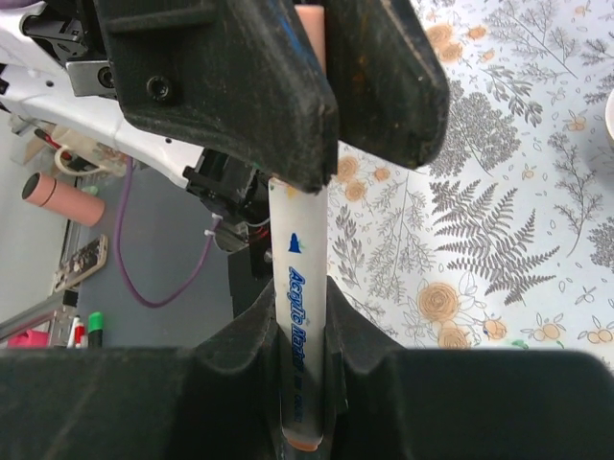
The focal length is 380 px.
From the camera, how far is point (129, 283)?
0.64 m

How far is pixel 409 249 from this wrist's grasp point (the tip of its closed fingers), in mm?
289

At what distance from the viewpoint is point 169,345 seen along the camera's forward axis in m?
0.55

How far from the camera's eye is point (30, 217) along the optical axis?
2161 mm

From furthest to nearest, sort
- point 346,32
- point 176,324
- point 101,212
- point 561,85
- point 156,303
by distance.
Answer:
point 101,212, point 156,303, point 176,324, point 561,85, point 346,32

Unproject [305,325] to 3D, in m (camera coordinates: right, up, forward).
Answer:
(0.000, -0.022, 0.091)

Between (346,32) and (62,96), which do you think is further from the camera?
(62,96)

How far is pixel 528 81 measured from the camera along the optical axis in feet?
1.37

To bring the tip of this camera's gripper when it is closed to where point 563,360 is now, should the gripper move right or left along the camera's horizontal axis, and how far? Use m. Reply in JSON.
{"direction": "right", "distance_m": 0.025}

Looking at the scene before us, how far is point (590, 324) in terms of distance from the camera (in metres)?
0.31

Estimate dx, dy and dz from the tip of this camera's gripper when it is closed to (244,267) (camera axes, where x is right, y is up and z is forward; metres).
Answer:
(-0.087, -0.028, 0.379)

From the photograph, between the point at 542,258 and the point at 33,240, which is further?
the point at 33,240

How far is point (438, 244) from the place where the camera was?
1.312ft

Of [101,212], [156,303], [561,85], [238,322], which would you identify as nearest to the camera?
[238,322]

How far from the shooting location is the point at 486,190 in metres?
0.40

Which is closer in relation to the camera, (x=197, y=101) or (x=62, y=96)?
(x=197, y=101)

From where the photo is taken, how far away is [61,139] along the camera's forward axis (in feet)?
2.29

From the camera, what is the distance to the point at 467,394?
0.03 metres

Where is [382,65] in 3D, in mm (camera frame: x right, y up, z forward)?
(11, 25, 56)

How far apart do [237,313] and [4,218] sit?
2.18 meters

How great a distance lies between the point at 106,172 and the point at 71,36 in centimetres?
73.3

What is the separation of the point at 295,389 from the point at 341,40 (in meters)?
0.08

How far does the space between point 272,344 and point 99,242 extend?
77.5cm

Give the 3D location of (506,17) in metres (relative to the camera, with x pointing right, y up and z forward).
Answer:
(0.247, 0.270, 0.463)

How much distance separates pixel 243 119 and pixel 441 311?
0.36 metres

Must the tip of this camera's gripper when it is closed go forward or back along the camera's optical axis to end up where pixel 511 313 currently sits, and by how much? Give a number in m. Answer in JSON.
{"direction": "forward", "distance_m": 0.192}

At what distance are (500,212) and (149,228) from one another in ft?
1.90
